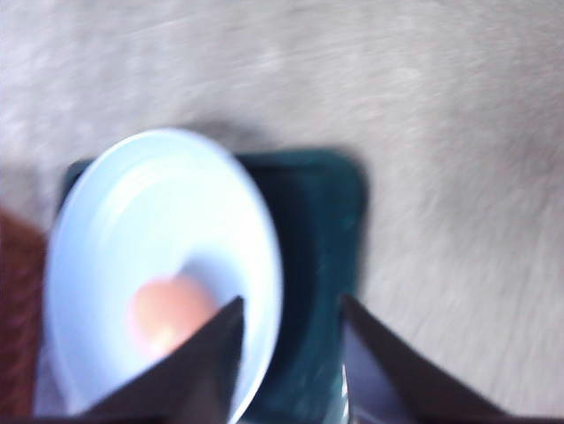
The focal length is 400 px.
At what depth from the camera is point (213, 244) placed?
252mm

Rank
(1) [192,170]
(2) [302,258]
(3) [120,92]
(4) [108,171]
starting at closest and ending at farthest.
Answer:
(2) [302,258]
(1) [192,170]
(4) [108,171]
(3) [120,92]

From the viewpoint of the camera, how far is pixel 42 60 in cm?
40.1

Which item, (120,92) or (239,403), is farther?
(120,92)

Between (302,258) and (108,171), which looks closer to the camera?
(302,258)

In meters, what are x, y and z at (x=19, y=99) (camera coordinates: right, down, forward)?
(-0.268, -0.115, 0.417)

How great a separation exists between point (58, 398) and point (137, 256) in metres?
0.147

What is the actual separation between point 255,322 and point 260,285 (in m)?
0.021

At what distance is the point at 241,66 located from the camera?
0.873 ft

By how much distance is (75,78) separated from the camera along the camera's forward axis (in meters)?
0.367

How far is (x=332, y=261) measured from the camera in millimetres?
216

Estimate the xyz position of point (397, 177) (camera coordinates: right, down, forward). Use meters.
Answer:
(0.060, -0.018, 0.207)

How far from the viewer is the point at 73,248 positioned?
12.07 inches

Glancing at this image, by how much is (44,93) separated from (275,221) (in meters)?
0.298

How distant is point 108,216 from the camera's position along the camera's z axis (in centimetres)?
30.4

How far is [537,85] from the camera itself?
0.177m

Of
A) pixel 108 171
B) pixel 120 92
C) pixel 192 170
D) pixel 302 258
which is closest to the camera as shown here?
pixel 302 258

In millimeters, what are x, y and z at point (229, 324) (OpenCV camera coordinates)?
(-13, 28, 101)

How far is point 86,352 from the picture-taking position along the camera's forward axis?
0.294 m

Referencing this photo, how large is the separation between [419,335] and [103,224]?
0.235 m

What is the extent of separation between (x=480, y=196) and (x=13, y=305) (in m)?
0.344

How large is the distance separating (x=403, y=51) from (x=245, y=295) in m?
0.161
